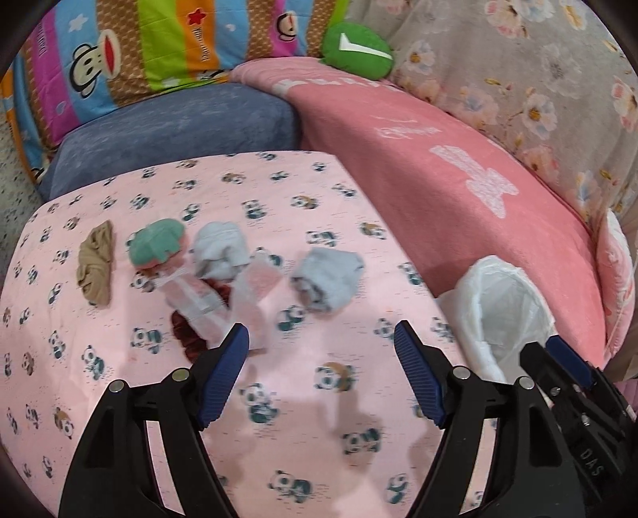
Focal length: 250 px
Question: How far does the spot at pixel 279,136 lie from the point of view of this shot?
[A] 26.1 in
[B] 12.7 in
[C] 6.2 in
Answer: A

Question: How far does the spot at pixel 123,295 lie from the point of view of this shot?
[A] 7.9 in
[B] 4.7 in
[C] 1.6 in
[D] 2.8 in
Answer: A

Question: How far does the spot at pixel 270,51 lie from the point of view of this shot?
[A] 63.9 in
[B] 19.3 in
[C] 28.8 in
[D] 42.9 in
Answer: C

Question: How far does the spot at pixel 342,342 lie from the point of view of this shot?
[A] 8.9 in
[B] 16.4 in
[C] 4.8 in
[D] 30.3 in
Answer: A

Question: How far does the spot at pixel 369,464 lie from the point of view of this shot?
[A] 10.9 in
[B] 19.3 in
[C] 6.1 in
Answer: C

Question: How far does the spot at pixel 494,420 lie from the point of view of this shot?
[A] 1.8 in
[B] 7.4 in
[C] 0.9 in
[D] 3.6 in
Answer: B

